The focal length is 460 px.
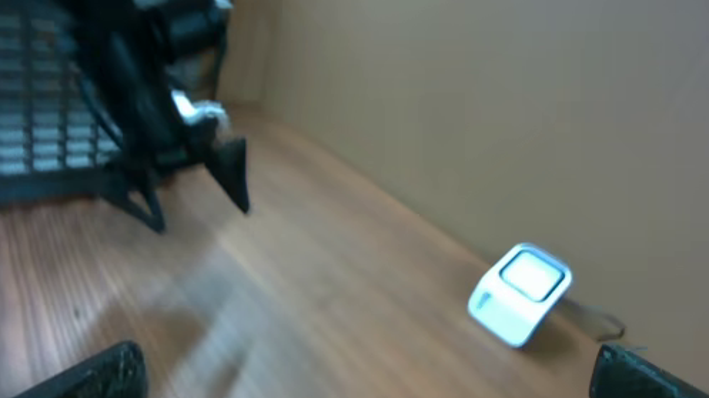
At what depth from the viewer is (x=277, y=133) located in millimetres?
1019

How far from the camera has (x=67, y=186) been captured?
0.616 metres

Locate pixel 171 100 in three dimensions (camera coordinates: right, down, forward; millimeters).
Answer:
(-163, -88, 419)

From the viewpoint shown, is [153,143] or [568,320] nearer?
[153,143]

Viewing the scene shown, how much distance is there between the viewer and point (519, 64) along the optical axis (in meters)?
0.689

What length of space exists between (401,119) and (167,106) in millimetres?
525

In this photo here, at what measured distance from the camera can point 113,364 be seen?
0.085 meters

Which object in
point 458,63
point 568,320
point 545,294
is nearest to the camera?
point 545,294

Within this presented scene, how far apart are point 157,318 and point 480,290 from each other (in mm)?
392

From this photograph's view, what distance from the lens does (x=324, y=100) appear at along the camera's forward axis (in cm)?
100.6

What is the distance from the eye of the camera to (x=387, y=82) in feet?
2.879

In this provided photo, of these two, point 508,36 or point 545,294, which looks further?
point 508,36

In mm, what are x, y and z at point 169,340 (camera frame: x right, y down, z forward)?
(-182, 139, 461)

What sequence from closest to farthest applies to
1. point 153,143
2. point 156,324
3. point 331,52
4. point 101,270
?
point 153,143, point 156,324, point 101,270, point 331,52

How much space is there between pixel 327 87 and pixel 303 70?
8.7cm

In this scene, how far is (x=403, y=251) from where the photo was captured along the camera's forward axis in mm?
723

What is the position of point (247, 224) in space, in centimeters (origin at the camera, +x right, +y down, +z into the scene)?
(-15.4, 3.7, 67.6)

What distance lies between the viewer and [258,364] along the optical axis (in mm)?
464

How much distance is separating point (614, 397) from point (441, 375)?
1.511ft

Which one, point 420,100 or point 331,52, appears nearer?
point 420,100

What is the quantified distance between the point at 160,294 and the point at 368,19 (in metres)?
0.630

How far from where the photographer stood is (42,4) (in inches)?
19.46

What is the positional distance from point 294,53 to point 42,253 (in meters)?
0.689
